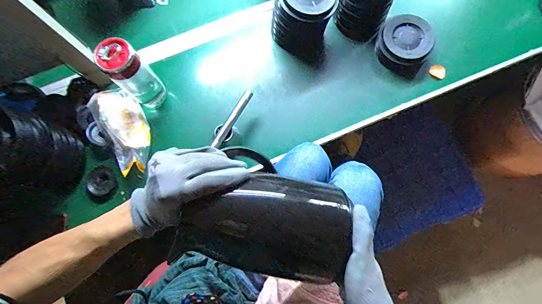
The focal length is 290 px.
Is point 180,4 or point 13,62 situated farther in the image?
point 180,4

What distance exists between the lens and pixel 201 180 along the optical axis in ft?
1.00

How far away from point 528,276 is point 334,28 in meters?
1.34

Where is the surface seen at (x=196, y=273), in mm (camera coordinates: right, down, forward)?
(-131, 216, 506)

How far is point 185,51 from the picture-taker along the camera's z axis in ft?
2.20

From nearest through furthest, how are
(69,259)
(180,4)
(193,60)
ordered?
(69,259) < (193,60) < (180,4)

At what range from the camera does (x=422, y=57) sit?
63.7cm

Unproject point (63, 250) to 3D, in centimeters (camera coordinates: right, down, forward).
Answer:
(-24.4, 11.6, 33.7)

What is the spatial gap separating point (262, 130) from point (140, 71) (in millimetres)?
268

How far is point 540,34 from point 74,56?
1051mm

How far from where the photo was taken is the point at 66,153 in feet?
1.88

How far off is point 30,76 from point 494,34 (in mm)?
1113

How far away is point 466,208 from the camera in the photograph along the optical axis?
3.096ft

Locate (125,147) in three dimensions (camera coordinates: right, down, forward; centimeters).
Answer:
(-28.7, -0.9, 56.5)

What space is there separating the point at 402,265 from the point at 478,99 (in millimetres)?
698

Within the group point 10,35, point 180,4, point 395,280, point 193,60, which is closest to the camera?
point 10,35

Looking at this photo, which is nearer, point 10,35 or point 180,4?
point 10,35

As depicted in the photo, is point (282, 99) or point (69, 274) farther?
point (282, 99)

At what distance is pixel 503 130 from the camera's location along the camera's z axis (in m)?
1.05

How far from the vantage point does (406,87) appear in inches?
25.99

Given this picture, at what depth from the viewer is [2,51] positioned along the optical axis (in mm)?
460

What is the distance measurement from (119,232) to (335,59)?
56.9cm

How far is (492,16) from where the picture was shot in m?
0.77
